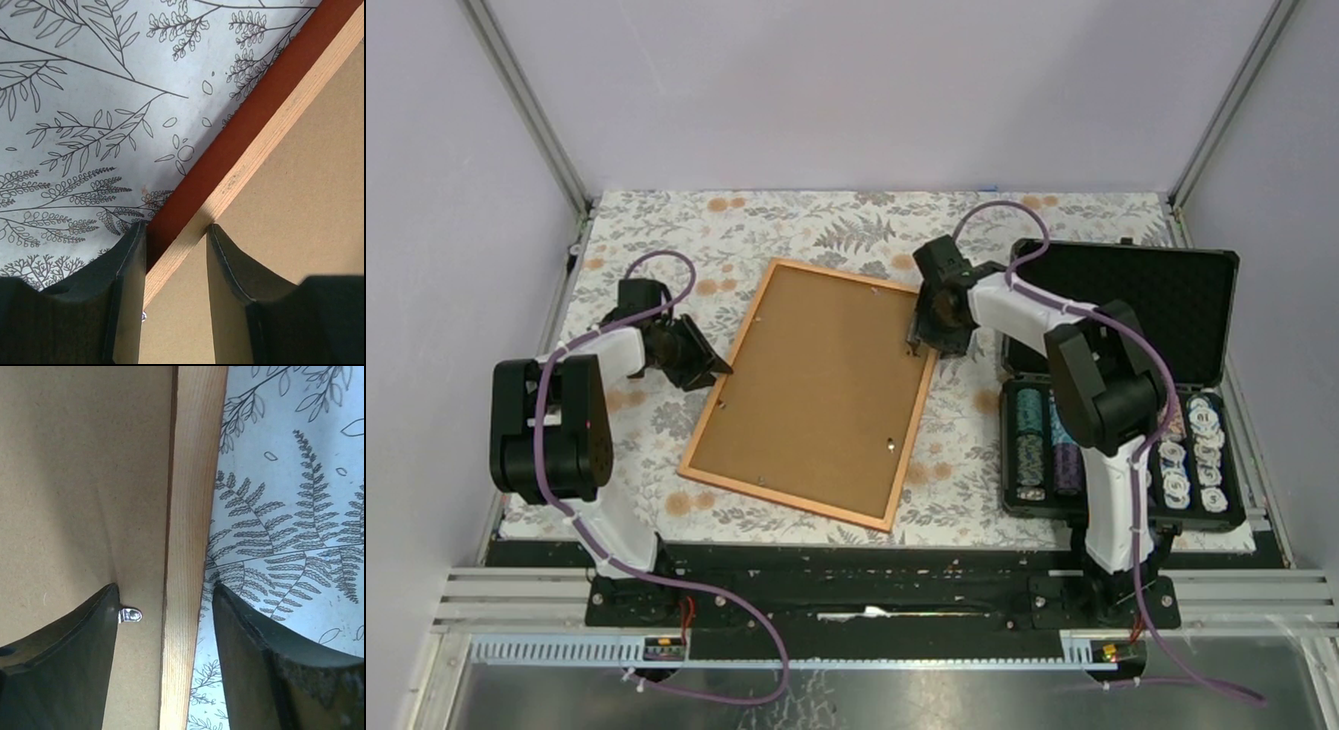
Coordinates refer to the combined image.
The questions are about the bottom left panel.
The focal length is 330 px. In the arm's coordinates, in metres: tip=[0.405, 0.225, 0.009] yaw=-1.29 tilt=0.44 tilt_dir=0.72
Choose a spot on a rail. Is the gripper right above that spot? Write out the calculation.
Rail: at (194, 480)
Going straight down, the gripper lands at: (165, 590)
Gap right in the picture ≈ 0.012 m
Gap up in the picture ≈ 0.051 m
Picture right, in the arm's axes = (cos(yaw), sin(yaw)) = (cos(-1.29), sin(-1.29)) = (0.277, -0.961)
Picture up, in the arm's axes = (-sin(yaw), cos(yaw)) = (0.961, 0.277)
Move = gap right · picture right + gap up · picture up = 0.012 · (0.277, -0.961) + 0.051 · (0.961, 0.277) = (0.052, 0.003) m
Goal = tip + move = (0.405, 0.225) + (0.052, 0.003) = (0.457, 0.228) m
Distance to move = √(0.052² + 0.003²) = 0.052 m
Lined up (within 0.02 m)? 0.052 ≥ 0.02, so no
